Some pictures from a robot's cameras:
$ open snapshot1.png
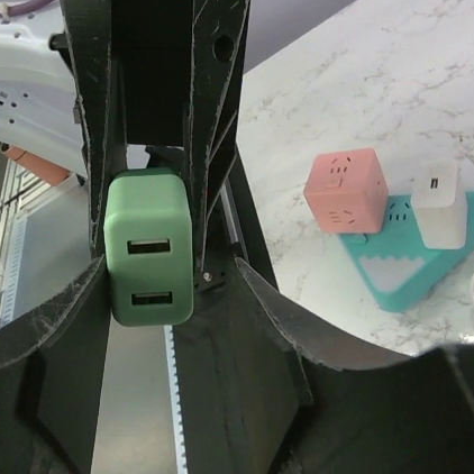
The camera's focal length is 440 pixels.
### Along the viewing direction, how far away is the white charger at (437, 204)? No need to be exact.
34 cm

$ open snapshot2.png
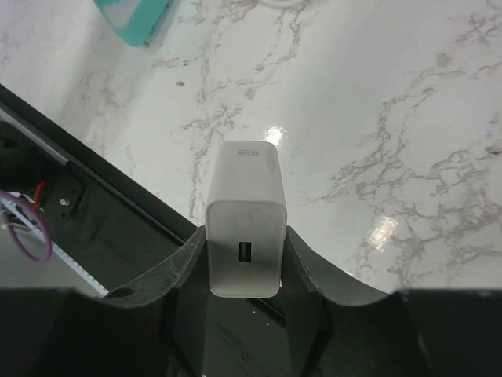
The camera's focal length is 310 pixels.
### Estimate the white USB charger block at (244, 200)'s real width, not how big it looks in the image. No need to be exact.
3 cm

